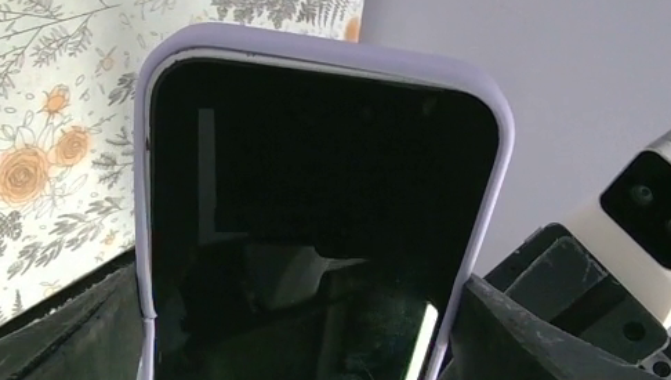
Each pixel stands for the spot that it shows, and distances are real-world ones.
distance from point (500, 47) to point (536, 278) is roughly 53 centimetres
Measured point to point, point (660, 187) and point (514, 174) are 54 centimetres apart.
The Euclidean distance from point (656, 10) to point (169, 340) measures 64 centimetres.
Between point (656, 10) and point (169, 340), the object deeper in the scene is point (656, 10).
